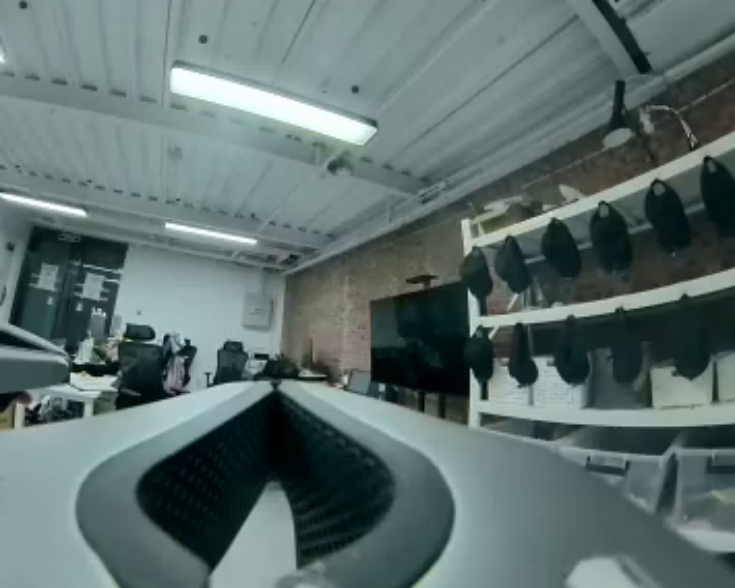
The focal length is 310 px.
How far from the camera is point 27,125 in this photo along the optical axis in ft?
4.834

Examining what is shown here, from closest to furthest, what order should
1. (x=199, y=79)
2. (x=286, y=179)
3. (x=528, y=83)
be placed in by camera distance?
(x=199, y=79) < (x=528, y=83) < (x=286, y=179)

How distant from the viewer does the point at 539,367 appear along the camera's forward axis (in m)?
1.403

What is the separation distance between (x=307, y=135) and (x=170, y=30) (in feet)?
4.252

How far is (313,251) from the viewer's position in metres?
4.724

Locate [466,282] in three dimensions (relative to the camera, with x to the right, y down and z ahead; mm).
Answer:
(516, -50, 1667)

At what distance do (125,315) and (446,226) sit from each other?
4736 millimetres

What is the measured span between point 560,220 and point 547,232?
3.31 inches

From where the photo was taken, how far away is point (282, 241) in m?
4.217

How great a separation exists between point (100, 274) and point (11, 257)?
1.638m

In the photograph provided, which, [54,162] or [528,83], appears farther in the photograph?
[54,162]

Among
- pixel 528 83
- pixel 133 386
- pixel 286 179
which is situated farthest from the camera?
pixel 286 179

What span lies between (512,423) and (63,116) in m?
3.949

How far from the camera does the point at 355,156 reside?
2.558 metres

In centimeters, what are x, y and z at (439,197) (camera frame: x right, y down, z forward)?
(63.4, -78.8, 260.5)

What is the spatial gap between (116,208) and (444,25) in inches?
156.26

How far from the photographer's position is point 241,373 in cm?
452.2

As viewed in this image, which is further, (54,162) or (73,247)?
(73,247)

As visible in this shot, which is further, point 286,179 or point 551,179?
point 286,179

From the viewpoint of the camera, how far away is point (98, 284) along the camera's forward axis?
383.8 centimetres

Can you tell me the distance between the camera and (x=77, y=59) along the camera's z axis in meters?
1.056

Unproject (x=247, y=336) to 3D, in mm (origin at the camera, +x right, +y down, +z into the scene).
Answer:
(-1987, 776, 5064)

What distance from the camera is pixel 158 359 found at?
8.628ft
